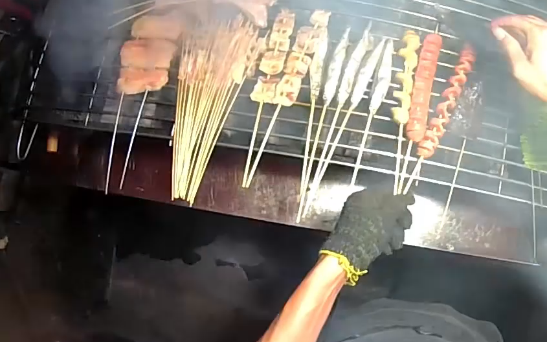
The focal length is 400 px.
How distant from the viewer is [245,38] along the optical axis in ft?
1.963

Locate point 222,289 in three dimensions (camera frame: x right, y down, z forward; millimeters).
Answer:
(-199, 416, 1404)

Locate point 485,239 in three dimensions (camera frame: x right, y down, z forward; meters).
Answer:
(0.395, 0.126, 0.664)

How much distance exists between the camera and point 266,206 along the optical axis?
0.734 m

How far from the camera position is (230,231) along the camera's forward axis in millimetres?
1436

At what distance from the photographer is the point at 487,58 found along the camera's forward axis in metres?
0.536

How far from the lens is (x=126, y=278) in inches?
57.76

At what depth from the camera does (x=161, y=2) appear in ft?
2.048

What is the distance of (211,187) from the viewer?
76.9 centimetres

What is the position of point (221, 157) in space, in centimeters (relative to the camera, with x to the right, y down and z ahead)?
(-10.1, -2.8, 77.4)

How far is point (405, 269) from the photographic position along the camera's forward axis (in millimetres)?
1381

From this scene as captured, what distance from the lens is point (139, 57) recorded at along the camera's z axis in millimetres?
627
